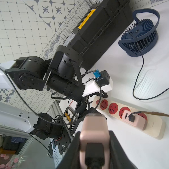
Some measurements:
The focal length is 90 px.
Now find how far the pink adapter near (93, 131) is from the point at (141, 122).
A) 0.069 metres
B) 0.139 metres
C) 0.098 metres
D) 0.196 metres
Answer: D)
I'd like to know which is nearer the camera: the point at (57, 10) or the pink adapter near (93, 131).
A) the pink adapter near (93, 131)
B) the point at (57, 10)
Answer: A)
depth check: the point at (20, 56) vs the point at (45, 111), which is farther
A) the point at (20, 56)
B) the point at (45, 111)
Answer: B)
